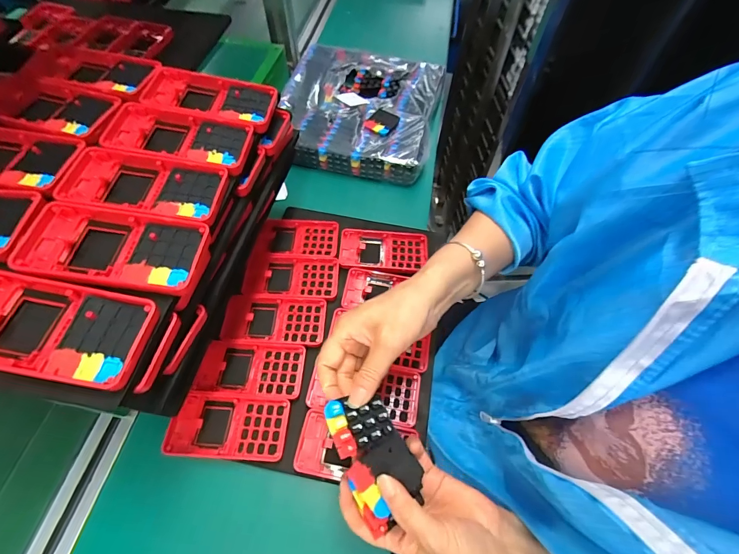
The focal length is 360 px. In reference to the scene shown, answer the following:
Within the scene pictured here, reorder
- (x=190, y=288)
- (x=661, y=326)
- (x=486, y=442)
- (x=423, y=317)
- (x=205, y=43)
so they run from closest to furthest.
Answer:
(x=661, y=326) → (x=190, y=288) → (x=423, y=317) → (x=486, y=442) → (x=205, y=43)

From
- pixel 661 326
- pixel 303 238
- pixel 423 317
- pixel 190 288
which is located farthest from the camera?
pixel 303 238

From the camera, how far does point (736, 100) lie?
215 mm

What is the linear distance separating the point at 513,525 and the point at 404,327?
0.638ft

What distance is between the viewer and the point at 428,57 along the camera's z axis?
1542mm

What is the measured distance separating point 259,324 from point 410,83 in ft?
1.758

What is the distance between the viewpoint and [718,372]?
0.203 metres

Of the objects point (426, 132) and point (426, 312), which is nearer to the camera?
point (426, 312)

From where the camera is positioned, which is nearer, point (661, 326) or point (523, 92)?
point (661, 326)

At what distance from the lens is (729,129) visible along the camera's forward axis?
21.4 centimetres

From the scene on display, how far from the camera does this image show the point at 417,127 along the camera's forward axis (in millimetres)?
607

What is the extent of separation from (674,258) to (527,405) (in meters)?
0.190

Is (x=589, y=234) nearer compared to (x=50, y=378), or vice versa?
(x=50, y=378)

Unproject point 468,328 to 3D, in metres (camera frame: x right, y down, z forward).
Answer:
(0.161, 0.083, 0.578)

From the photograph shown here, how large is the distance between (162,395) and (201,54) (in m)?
0.706

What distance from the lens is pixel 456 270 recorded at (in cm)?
34.9

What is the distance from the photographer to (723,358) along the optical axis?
0.649ft

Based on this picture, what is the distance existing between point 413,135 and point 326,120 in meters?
0.150

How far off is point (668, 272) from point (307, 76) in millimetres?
672

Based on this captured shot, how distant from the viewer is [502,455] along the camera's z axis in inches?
15.27

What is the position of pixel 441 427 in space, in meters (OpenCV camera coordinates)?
(0.100, 0.207, 0.490)

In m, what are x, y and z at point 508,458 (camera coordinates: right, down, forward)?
(0.149, 0.193, 0.379)

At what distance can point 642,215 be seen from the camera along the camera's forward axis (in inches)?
10.17
